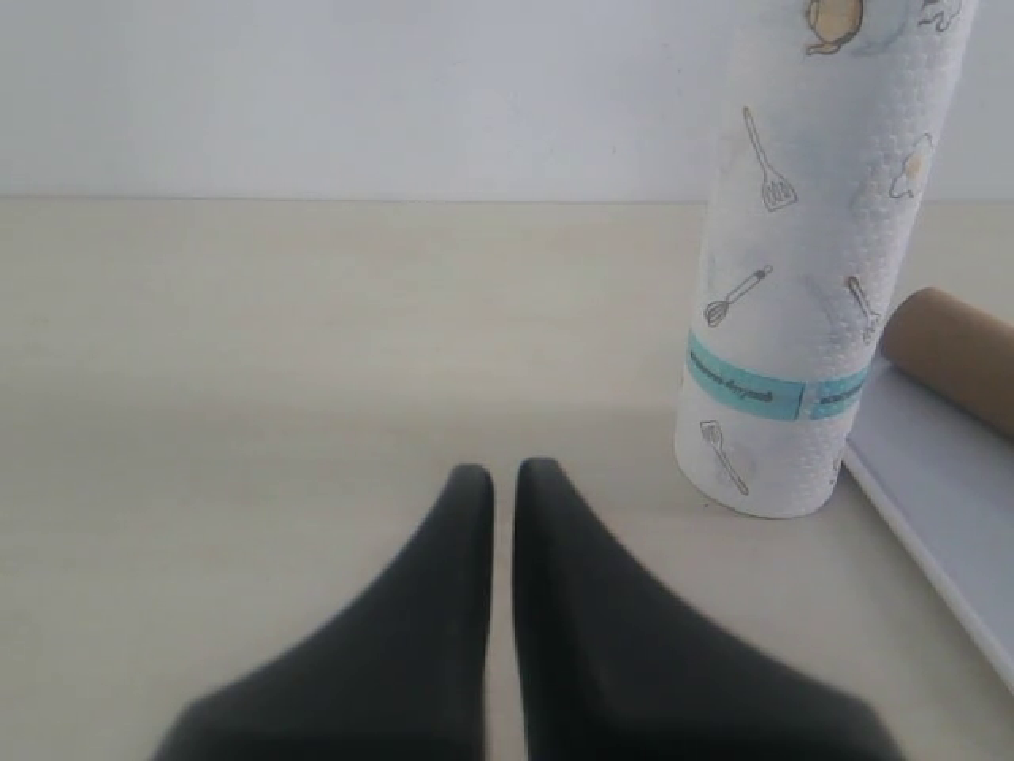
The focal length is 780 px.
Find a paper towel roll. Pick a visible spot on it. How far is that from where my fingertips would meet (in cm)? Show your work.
Where the fingertips would meet: pixel (514, 553), depth ≈ 12.0 cm
Paper towel roll: pixel (810, 284), depth ≈ 30.2 cm
Forward = object depth - fingertip depth = 30.2 - 12.0 = 18.2 cm
Right of the fingertips ≈ 11.6 cm
Down from the fingertips ≈ -5.5 cm
Total distance = √(forward² + right² + down²) = √(18.2² + 11.6² + (-5.5)²) = 22.3 cm
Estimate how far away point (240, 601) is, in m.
0.31
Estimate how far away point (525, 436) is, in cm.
40.2
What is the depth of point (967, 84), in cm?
63.4
